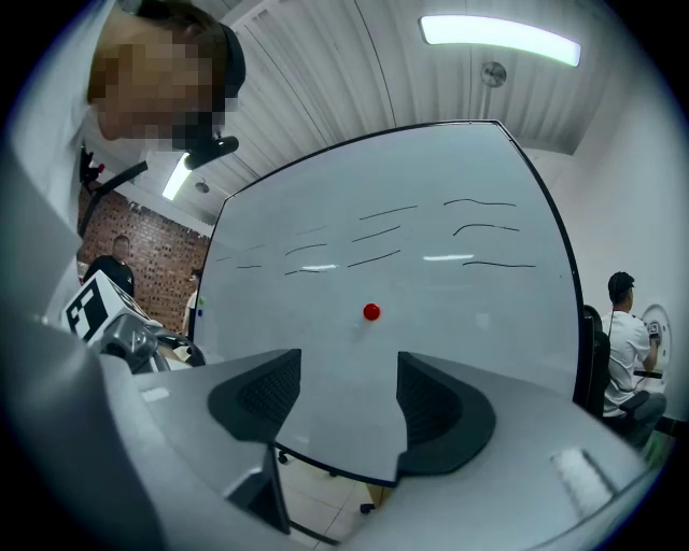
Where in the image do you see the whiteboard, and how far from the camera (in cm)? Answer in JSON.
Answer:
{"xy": [431, 237], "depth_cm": 29.7}

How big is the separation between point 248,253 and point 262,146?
1927mm

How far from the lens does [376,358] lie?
273 mm

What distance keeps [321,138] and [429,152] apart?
1.730m

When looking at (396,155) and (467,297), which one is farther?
(396,155)

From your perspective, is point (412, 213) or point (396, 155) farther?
point (396, 155)

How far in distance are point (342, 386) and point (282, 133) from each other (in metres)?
2.225

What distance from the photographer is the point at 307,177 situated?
0.502 metres

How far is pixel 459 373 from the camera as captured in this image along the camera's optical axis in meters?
0.059

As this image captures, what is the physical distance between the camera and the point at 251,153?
5.327 ft

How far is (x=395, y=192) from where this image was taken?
35.6cm

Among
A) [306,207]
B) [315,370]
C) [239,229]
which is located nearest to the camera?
[315,370]

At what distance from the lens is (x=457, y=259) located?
26.7 cm

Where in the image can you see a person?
[626, 322]

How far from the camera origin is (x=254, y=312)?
415 mm

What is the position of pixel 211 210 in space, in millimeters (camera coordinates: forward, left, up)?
(2628, 2699, 1255)

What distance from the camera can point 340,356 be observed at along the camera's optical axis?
297mm

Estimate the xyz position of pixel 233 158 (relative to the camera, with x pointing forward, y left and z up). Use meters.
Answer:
(1.640, 1.483, 1.508)

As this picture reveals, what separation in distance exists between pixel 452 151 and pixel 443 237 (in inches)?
10.83

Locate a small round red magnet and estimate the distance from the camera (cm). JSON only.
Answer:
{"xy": [370, 313], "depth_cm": 29.4}
